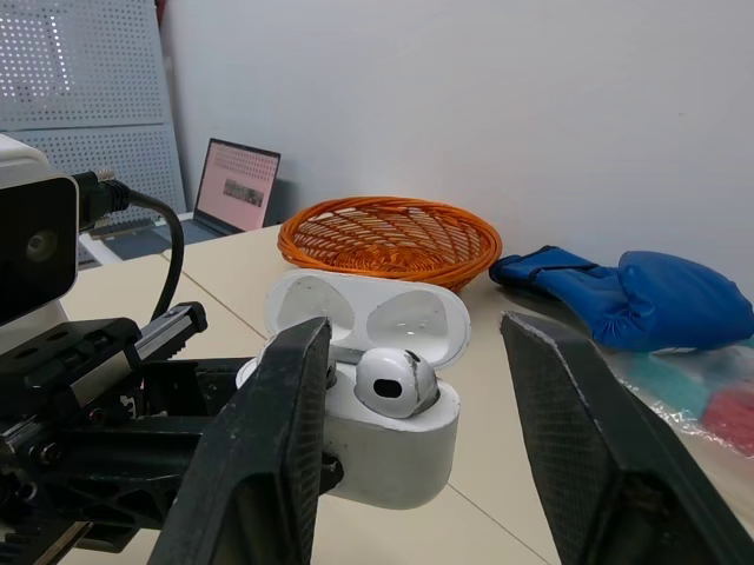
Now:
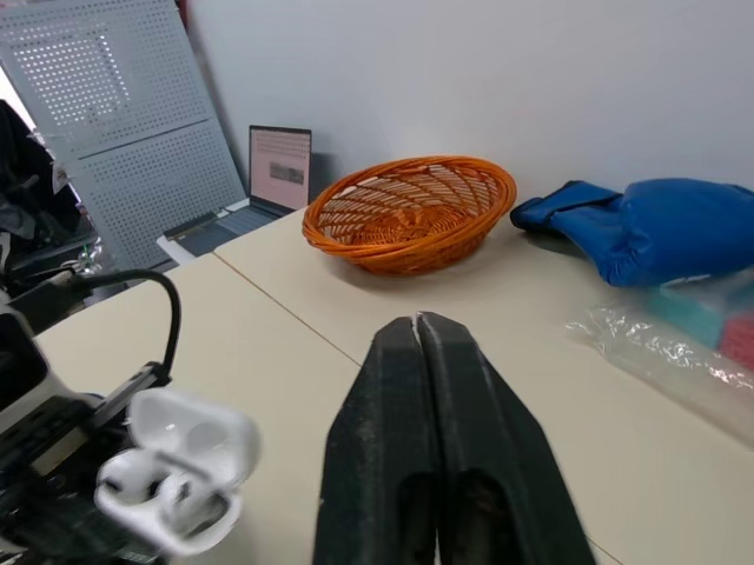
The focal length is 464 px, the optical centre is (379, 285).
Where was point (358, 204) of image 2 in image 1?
[333, 232]
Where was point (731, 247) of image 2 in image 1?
[712, 324]
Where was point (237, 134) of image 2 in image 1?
[190, 145]
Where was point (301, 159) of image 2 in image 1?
[263, 181]
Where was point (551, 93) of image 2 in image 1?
[542, 160]
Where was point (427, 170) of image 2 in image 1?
[406, 211]
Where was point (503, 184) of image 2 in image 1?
[490, 235]
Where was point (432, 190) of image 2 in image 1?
[409, 232]
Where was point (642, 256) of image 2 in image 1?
[644, 319]
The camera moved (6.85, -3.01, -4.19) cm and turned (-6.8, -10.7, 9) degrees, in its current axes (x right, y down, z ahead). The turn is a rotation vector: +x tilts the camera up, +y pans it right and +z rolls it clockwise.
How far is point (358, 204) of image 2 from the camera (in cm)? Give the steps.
In image 1: (333, 232)
Lens distortion: small
Without the rotation = (333, 232) rotated by (6.8, 10.7, -9) degrees = (407, 177)
Shift in x = 407 - 358 = 49 px
Pixels from centre = 407 - 379 = 28 px
Depth = (focal length · move right - pixels from centre · move ahead) / shift = (464 · 6.85 - 28 · (-4.19)) / 49 = (3178.4 - (-117.32)) / 49 = 3295.72 / 49 = 67.3 cm
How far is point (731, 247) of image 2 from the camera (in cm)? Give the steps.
In image 1: (712, 324)
Lens distortion: small
Without the rotation = (712, 324) rotated by (6.8, 10.7, -9) degrees = (865, 201)
Shift in x = 865 - 731 = 134 px
Pixels from centre = 865 - 379 = 486 px
Depth = (focal length · move right - pixels from centre · move ahead) / shift = (464 · 6.85 - 486 · (-4.19)) / 134 = (3178.4 - (-2036.34)) / 134 = 5214.74 / 134 = 38.9 cm
